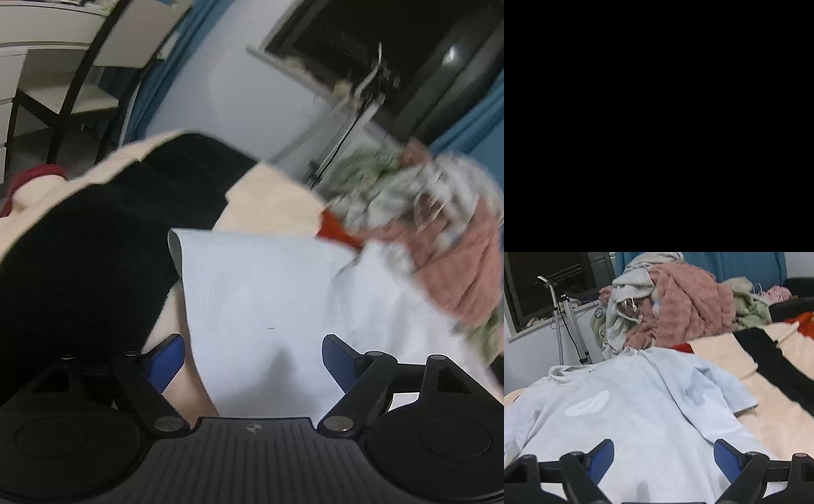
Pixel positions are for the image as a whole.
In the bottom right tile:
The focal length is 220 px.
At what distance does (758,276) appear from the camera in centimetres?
158.4

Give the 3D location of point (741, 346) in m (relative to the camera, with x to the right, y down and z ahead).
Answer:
(0.198, -0.077, 0.499)

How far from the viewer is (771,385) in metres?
0.359

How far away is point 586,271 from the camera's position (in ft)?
5.196

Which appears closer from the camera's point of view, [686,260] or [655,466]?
[655,466]

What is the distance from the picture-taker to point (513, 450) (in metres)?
0.317

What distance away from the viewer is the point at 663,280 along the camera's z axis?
103.2 centimetres

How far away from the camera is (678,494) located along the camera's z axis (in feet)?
0.642

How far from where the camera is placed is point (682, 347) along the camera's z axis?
56.1cm

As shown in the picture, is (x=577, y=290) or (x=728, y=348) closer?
(x=728, y=348)

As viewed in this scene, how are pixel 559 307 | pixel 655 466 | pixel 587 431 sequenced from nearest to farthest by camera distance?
pixel 655 466, pixel 587 431, pixel 559 307

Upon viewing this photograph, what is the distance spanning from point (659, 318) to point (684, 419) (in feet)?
2.652

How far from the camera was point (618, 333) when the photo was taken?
119.3 cm

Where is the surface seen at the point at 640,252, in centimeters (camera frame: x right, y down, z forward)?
(-13.8, -92.1, 140.9)

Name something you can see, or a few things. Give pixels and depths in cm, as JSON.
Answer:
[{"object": "shirt", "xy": [631, 415], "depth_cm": 35.1}]

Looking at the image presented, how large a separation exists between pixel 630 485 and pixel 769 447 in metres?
0.170

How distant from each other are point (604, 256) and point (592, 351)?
0.799 meters

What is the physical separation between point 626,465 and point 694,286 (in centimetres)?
102.0
